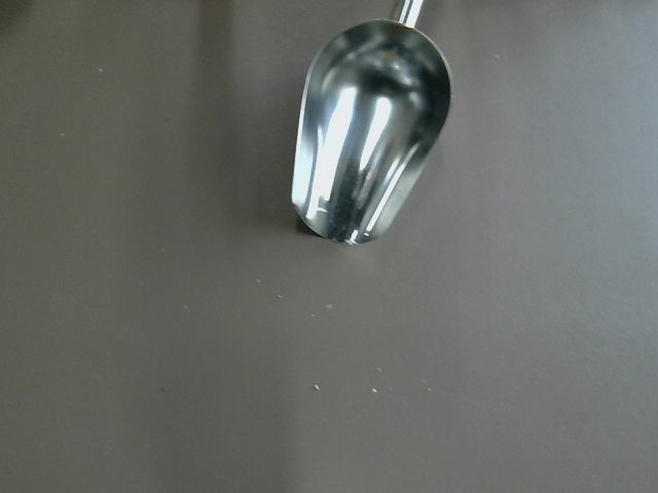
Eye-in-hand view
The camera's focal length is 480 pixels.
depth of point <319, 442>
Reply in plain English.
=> Point <319, 442> sits 32.4 cm from the camera.
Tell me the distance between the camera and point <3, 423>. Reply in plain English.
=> From the viewpoint of this photo, point <3, 423> is 32.5 cm away.
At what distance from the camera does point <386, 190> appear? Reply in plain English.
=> From the lens, point <386, 190> is about 33.0 cm away.
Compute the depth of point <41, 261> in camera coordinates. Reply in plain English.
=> The distance from the camera to point <41, 261> is 34.0 cm.
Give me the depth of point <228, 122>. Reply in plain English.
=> From the look of it, point <228, 122> is 35.5 cm from the camera.
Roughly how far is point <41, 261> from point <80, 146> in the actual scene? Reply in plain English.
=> The 3D distance between point <41, 261> and point <80, 146> comes to 8.9 cm.
